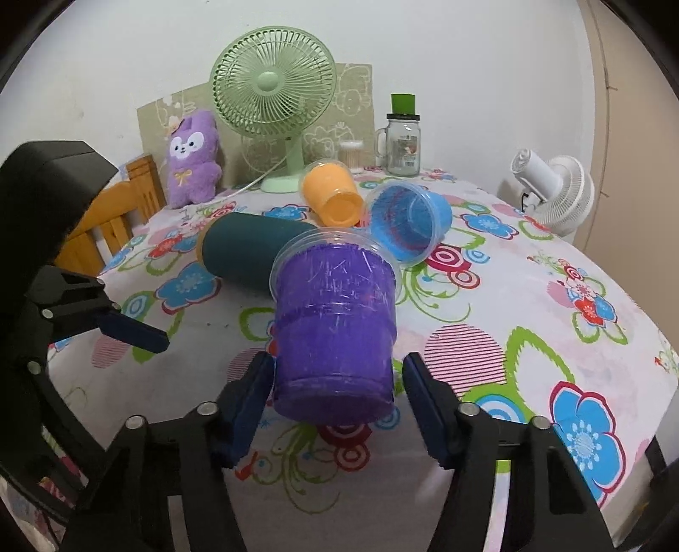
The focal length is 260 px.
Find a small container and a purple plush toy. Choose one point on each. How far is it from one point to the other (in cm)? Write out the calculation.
Small container: at (335, 282), depth: about 11.2 cm
Purple plush toy: at (194, 173), depth: about 45.6 cm
Gap in the image plane: about 39.0 cm
Depth gap = 45.6 - 11.2 = 34.4 cm
Total distance = sqrt(gap in the image plane^2 + depth gap^2) = sqrt(39.0^2 + 34.4^2) = 52.0 cm
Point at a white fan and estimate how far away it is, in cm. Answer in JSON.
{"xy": [550, 200], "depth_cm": 54.2}
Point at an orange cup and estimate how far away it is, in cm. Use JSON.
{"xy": [329, 190], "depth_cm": 28.3}
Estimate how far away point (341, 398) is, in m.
0.090
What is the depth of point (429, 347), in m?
0.160
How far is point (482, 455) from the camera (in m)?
0.052
